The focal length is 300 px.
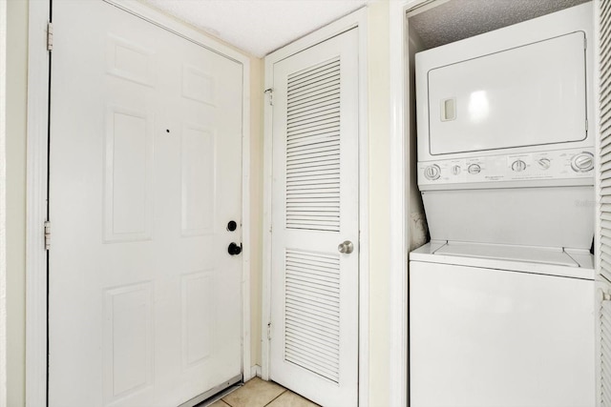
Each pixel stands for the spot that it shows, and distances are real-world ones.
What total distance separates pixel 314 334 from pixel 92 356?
1.13 meters

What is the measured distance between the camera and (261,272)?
213 centimetres

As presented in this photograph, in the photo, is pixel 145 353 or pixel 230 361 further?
pixel 230 361

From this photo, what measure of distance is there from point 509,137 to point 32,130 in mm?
1972

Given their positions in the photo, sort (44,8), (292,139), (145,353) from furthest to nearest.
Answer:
(292,139), (145,353), (44,8)

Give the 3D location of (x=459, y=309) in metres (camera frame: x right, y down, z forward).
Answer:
(0.64, 0.44, 1.24)

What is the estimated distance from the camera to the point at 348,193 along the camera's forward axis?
1.68 metres

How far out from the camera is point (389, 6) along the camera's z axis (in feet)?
4.95

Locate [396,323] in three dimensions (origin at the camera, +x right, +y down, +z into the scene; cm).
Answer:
(44, 58, 145)

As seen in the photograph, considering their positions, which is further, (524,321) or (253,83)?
(253,83)

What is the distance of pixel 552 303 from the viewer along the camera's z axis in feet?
3.48

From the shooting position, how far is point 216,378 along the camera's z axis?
1860 millimetres

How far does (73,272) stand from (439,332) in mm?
1633

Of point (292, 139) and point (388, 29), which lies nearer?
point (388, 29)

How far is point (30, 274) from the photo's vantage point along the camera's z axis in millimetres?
1202

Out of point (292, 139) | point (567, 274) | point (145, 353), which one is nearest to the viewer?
point (567, 274)

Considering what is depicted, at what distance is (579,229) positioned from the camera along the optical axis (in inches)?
48.0

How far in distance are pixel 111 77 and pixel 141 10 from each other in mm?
413

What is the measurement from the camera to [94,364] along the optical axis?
1380 mm

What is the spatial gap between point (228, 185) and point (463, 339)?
4.97 feet

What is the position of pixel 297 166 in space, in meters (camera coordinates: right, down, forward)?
(-0.05, -0.24, 1.92)

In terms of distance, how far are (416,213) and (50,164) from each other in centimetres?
175

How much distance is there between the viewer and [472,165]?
1.35 m
